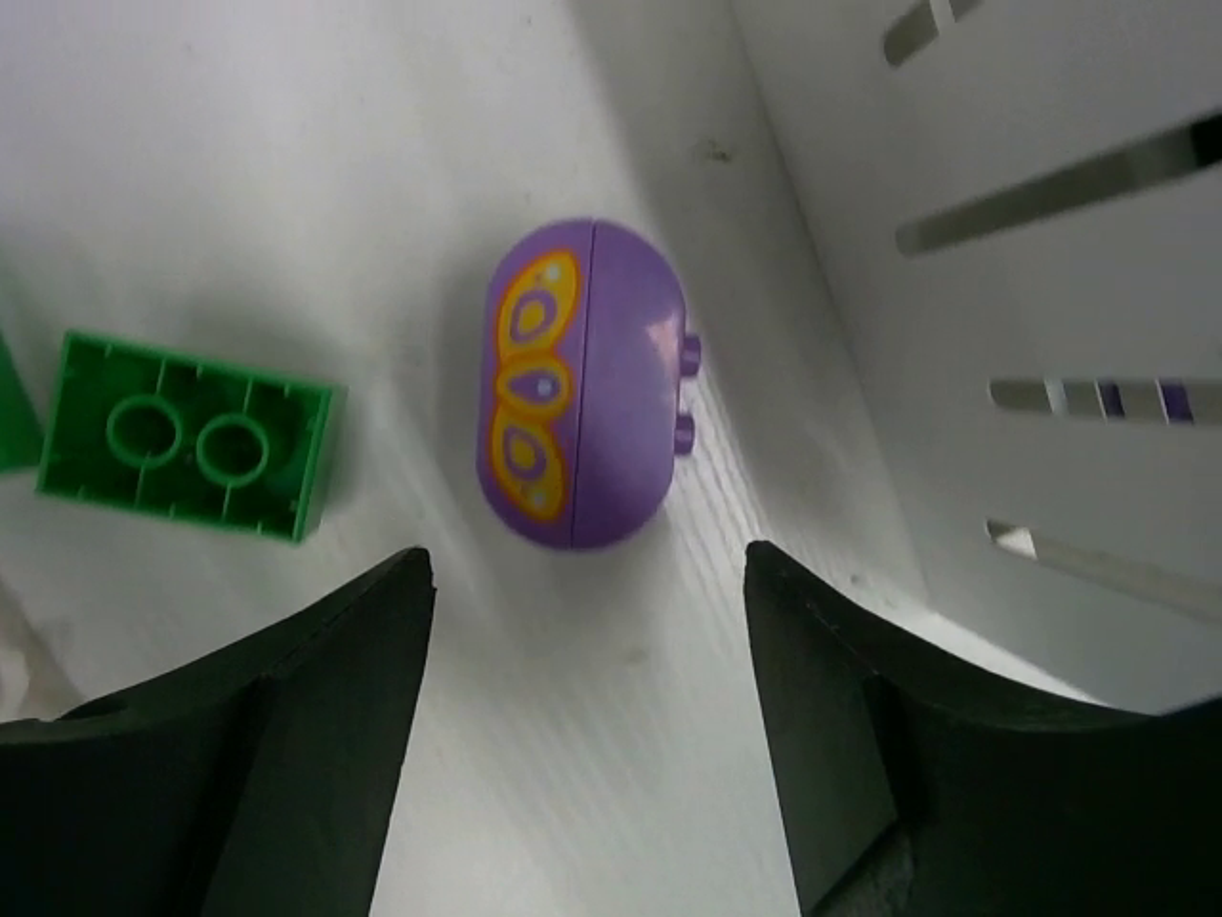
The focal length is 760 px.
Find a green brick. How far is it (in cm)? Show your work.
Position in the image: (189, 434)
Edges: (52, 411), (323, 465)
Size in the image = √((323 - 52)² + (465 - 411)²) = 276 px
Physical size ≈ 4.9 cm
Depth = focal length · physical size / size in the image = 760 · 4.9 / 276 = 13.5 cm
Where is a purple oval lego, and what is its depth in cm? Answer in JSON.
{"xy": [573, 383], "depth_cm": 14.2}
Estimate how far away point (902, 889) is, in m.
0.07
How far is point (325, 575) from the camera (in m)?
0.17
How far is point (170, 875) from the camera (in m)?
0.07
